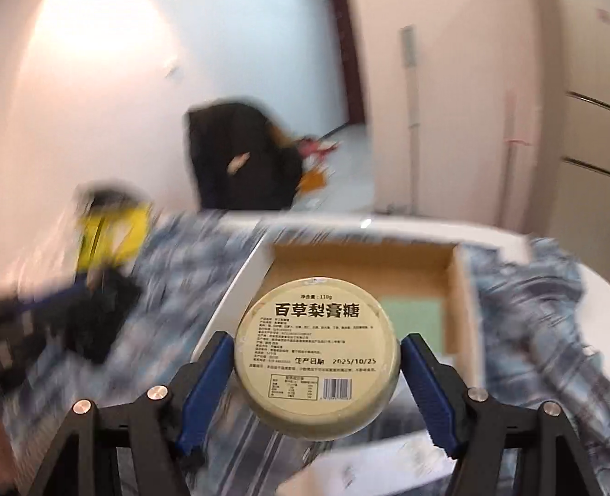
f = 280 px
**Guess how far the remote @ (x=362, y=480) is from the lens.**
Somewhere near 13.2 cm.

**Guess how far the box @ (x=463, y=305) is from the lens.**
Somewhere near 23.3 cm.

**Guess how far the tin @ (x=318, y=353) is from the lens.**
Somewhere near 10.0 cm.

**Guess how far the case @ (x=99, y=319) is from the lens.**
Somewhere near 13.0 cm.

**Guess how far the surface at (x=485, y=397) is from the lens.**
Somewhere near 6.3 cm.

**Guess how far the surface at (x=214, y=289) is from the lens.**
Somewhere near 36.2 cm.

